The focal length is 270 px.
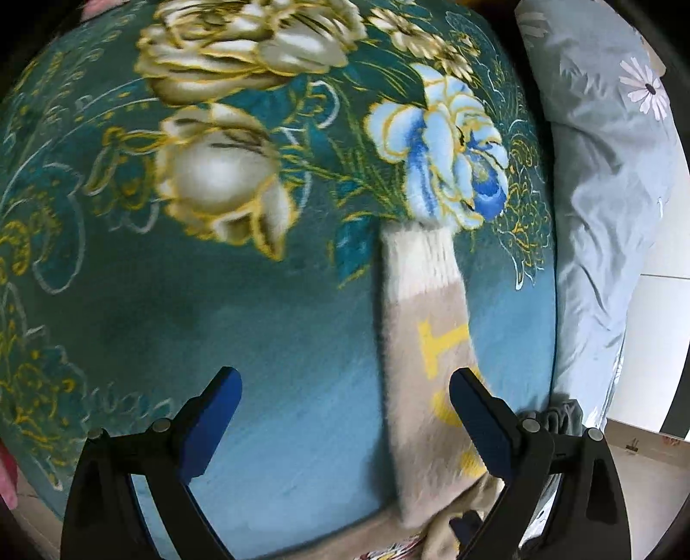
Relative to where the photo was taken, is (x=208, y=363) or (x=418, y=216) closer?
(x=208, y=363)

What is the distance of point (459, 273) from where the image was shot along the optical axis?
0.22m

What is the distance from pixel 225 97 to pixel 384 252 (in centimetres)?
16.7

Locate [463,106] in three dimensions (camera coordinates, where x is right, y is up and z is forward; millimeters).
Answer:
(137, 216, 225)

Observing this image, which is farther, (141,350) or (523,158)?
(523,158)

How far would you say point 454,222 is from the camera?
0.747 feet

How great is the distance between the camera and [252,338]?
16.4 cm

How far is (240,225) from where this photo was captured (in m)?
0.16

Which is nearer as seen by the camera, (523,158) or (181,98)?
(181,98)

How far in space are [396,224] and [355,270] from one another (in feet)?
0.17

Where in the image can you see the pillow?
[604,181]

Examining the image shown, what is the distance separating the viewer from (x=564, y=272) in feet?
1.04

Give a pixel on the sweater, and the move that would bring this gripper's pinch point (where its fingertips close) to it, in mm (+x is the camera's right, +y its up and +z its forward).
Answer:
(425, 344), offset (66, -6, 76)

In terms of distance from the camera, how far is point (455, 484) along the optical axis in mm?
182

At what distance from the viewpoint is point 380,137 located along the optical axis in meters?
0.19

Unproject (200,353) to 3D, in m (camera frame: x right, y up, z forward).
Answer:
(-0.092, -0.038, 0.150)

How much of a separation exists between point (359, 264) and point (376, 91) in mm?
160

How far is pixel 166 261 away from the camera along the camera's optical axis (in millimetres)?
138

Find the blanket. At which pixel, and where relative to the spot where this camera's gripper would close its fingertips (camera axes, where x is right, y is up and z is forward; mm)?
(242, 301), offset (-65, 30, 29)

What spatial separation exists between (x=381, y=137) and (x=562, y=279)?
0.36m
